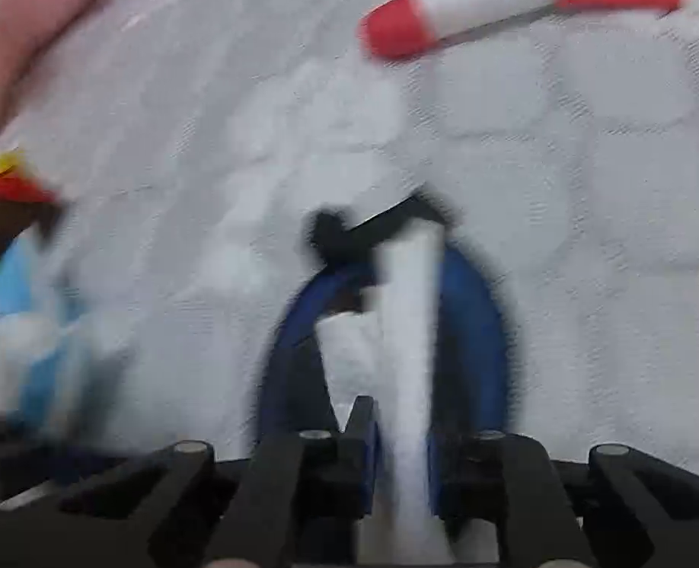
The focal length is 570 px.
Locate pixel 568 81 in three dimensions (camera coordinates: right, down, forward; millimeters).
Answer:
(95, -89, 225)

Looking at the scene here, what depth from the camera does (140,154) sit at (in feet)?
0.995

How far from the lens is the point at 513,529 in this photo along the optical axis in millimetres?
66

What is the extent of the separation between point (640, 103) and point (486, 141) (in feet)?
0.228

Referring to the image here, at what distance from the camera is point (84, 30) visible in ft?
1.395

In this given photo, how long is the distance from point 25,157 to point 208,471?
36.9 cm

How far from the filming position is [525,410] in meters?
0.175

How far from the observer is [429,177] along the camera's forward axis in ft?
0.748

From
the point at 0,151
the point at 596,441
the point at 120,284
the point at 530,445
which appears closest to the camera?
the point at 530,445

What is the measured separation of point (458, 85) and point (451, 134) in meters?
0.029

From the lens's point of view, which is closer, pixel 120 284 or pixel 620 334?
pixel 620 334

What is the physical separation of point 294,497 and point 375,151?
190 millimetres

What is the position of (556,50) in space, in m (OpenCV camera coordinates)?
(0.095, -0.109, 0.235)

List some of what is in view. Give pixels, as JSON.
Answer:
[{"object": "white soft tissue", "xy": [412, 312]}]

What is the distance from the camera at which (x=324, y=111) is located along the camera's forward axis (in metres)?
0.266

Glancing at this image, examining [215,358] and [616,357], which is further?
[215,358]

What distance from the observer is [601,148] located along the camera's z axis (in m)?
0.206

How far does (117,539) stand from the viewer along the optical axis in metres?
0.060
